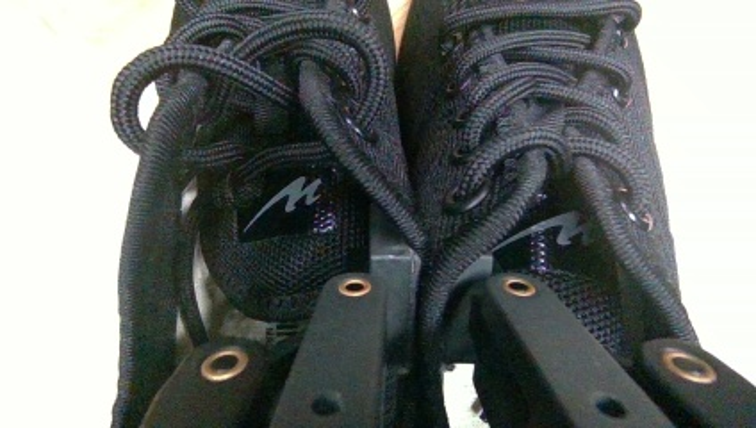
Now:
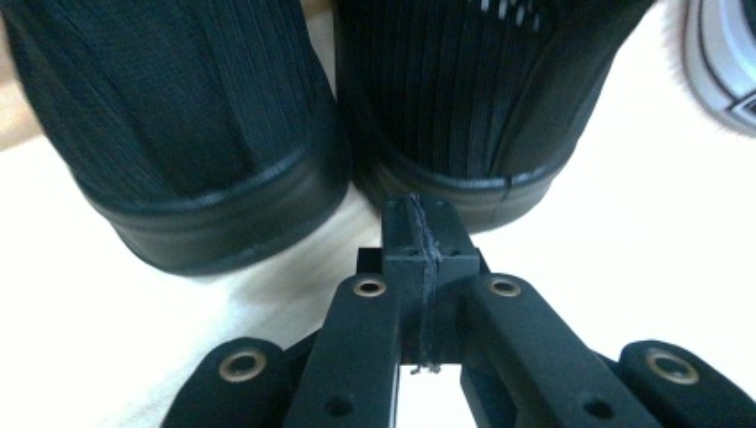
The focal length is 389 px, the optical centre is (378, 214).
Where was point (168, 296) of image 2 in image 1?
hidden
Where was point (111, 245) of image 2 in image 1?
hidden
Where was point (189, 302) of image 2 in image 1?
hidden
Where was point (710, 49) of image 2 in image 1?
out of view
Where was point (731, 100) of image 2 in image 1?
out of view
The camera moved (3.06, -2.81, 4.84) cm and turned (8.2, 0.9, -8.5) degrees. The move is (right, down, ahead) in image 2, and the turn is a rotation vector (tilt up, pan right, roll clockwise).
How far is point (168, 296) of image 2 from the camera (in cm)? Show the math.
In image 1: hidden, so can't triangulate
Depth ~ 13.8 cm
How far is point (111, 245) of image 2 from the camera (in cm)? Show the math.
In image 1: hidden, so can't triangulate
Depth ~ 14.2 cm
